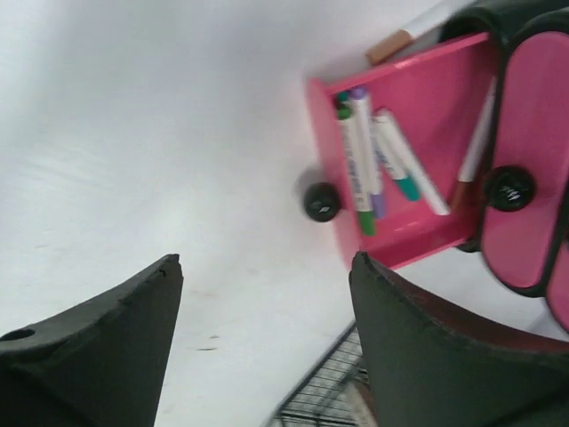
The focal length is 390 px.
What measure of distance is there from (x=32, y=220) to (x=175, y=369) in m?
0.193

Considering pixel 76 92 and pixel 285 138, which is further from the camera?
pixel 285 138

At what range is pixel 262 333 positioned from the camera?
37.4 cm

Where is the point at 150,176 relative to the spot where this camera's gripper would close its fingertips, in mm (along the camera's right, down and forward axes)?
(-84, -44, 110)

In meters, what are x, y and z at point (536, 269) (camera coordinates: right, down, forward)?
(0.171, 0.038, 0.265)

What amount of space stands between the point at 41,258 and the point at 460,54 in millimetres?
330

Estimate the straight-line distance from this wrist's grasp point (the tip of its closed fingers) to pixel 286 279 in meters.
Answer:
0.205

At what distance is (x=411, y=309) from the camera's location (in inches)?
3.52

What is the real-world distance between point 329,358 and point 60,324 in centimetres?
38.9

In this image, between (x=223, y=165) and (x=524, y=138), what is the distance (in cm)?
19.4

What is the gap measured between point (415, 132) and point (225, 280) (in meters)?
0.195

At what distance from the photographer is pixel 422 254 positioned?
33.7 centimetres

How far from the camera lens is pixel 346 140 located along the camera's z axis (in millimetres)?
269

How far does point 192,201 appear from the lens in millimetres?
279

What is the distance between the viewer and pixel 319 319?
0.393 m

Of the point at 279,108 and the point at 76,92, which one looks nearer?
the point at 76,92

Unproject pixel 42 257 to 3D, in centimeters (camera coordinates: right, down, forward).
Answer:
(-17.0, 3.1, 26.0)

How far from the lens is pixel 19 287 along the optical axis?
26.4cm

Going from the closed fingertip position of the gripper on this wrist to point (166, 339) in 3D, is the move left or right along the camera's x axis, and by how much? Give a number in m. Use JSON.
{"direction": "left", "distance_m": 0.031}

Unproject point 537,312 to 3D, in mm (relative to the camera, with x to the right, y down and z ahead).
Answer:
(356, 140, 549)

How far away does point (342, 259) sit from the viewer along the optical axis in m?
0.358

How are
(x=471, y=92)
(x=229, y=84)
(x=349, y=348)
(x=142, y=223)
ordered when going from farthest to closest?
(x=349, y=348), (x=471, y=92), (x=142, y=223), (x=229, y=84)

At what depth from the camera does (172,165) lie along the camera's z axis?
0.261m

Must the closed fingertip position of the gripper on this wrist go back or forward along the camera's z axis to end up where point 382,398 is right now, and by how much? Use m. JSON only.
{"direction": "back", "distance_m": 0.040}

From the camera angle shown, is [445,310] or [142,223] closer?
[445,310]

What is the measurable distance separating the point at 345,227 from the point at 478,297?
0.265 metres

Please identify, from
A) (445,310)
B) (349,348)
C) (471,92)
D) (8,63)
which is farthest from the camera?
(349,348)
